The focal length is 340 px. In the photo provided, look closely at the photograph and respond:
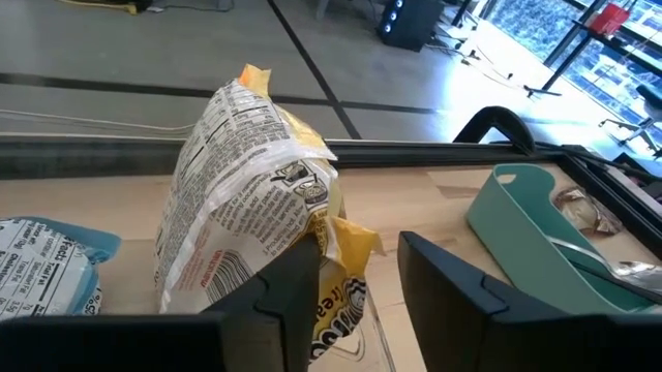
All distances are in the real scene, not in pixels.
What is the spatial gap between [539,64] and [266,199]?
4.965 metres

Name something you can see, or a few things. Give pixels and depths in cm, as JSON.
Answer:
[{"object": "yellow-and-white snack bag", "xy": [253, 196], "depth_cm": 9.8}]

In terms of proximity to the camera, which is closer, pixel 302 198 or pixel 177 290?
pixel 302 198

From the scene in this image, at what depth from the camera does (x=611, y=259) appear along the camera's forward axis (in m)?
0.390

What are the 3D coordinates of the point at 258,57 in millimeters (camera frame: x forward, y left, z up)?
(2281, 513, 901)

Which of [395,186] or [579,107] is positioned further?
[579,107]

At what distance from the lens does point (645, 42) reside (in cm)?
316.6

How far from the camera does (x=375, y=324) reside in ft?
0.743

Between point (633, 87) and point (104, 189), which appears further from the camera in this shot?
point (633, 87)

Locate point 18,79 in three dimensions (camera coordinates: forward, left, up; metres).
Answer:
(1.417, 1.345, 0.471)

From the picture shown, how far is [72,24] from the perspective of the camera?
1.813m

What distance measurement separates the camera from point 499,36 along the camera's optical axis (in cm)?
451.2

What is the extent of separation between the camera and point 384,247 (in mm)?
278

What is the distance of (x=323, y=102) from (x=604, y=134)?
3.066m

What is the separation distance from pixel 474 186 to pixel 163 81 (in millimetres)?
1800

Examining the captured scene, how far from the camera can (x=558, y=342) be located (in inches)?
1.66

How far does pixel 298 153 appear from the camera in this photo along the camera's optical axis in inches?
4.04

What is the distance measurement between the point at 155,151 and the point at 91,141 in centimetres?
4.0
